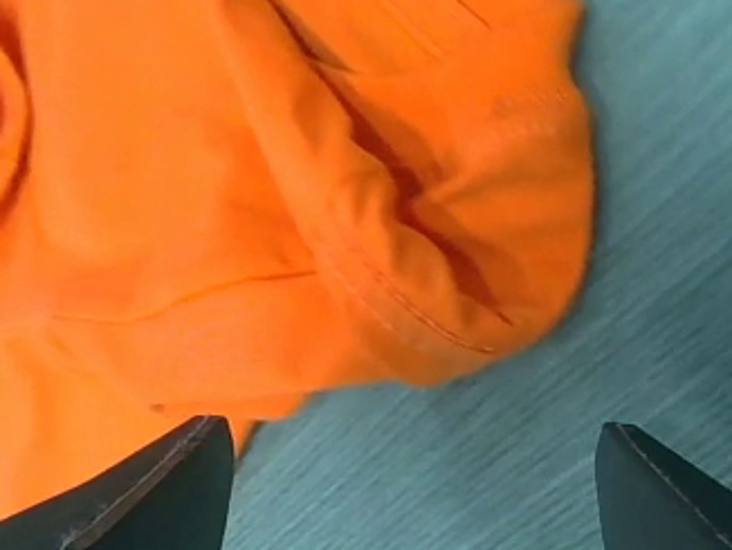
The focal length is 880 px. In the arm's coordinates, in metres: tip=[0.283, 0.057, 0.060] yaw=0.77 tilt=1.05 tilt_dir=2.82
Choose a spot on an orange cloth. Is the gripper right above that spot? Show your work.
Orange cloth: at (165, 140)
Where the gripper would land: (540, 431)
Offset right in the image ≈ -0.104 m
Offset up in the image ≈ 0.072 m
Image right, in the arm's axes = (cos(yaw), sin(yaw)) = (cos(0.77), sin(0.77)) = (0.718, 0.696)
Image up, in the arm's axes = (-sin(yaw), cos(yaw)) = (-0.696, 0.718)
Move = offset right × image right + offset up × image up = -0.104 × (0.718, 0.696) + 0.072 × (-0.696, 0.718) = (-0.125, -0.021) m
Goal = tip + move = (0.283, 0.057) + (-0.125, -0.021) = (0.158, 0.036) m
Distance to move = √((-0.125)² + (-0.021)²) = 0.127 m
Lined up (within 0.02 m)? 0.127 ≥ 0.02, so no
